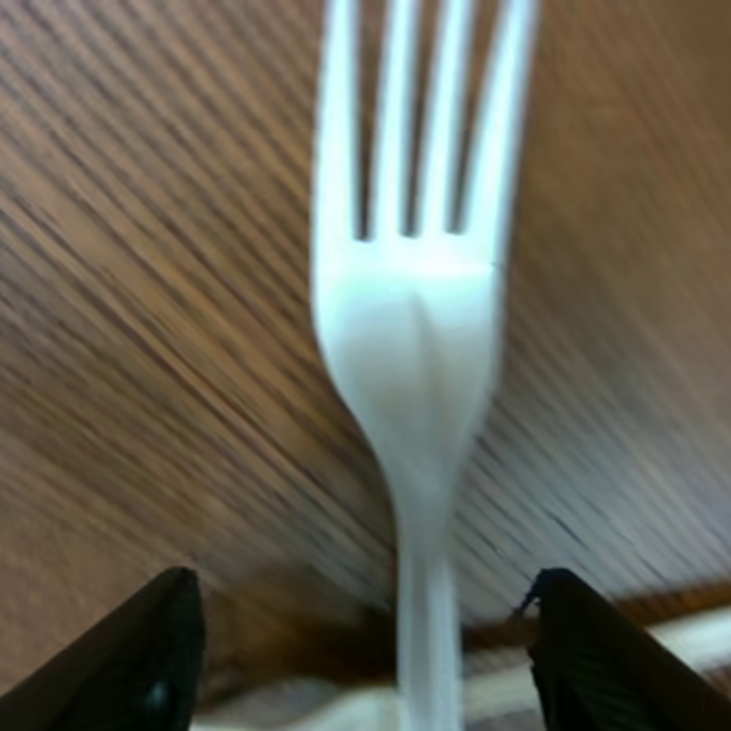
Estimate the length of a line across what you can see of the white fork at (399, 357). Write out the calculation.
True span: about 2.4 cm
Edge pixels: (322, 349), (495, 367)
Span in pixels = sqrt((495 - 322)^2 + (367 - 349)^2) = 174 px
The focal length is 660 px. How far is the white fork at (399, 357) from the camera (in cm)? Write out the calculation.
Depth = focal length * true span / span in pixels = 660 * 2.4 / 174 = 9.1 cm
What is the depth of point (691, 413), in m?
0.111
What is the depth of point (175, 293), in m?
0.091
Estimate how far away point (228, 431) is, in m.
0.099
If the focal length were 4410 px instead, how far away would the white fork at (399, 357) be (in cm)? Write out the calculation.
Depth = focal length * true span / span in pixels = 4410 * 2.4 / 174 = 60.8 cm
